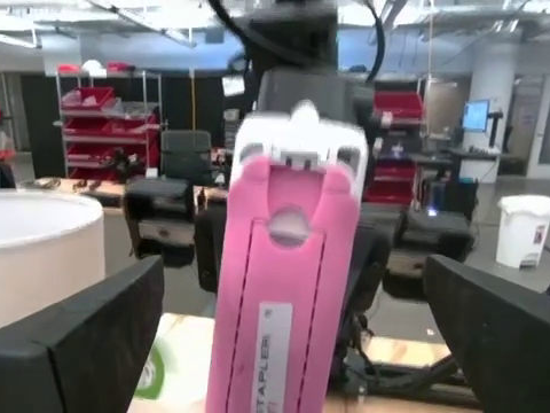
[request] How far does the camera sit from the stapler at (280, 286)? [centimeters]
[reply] 10.5 cm
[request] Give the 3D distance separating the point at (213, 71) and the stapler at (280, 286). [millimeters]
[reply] 5492 mm
